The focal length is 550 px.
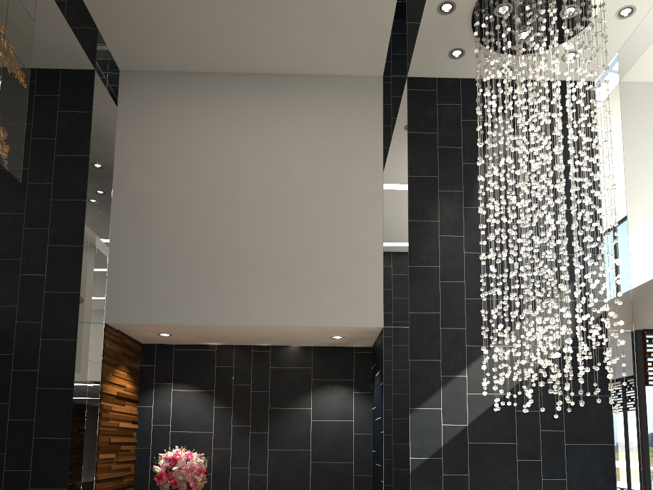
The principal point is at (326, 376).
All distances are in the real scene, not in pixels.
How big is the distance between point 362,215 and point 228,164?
5.63 feet

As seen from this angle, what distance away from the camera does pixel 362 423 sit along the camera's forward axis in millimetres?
7516

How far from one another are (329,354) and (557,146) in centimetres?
369

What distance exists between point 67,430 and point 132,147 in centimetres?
341

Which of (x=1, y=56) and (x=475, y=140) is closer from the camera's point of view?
(x=1, y=56)

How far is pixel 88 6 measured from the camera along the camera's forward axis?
5.72 meters

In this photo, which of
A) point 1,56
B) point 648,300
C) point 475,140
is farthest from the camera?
point 475,140

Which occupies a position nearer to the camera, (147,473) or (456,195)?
(456,195)

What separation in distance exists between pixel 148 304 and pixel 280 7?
136 inches

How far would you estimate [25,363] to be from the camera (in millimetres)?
6236

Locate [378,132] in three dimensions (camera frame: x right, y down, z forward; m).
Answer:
(0.63, -2.96, 6.66)

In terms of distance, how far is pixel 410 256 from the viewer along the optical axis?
6.48 meters

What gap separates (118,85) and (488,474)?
6370 mm

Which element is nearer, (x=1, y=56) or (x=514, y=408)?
(x=1, y=56)

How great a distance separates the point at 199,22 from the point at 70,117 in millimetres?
1964

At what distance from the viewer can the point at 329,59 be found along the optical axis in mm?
6472

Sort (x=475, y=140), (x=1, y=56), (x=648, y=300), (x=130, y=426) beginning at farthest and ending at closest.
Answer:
(x=130, y=426), (x=475, y=140), (x=648, y=300), (x=1, y=56)

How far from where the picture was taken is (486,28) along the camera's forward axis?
5.73m

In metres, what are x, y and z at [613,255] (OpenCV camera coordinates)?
(2.54, -1.08, 4.88)

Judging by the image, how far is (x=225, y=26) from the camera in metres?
5.97

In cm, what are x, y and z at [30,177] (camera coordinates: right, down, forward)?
(-351, -236, 651)

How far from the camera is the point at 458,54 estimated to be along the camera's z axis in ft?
21.0

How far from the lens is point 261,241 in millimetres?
6466
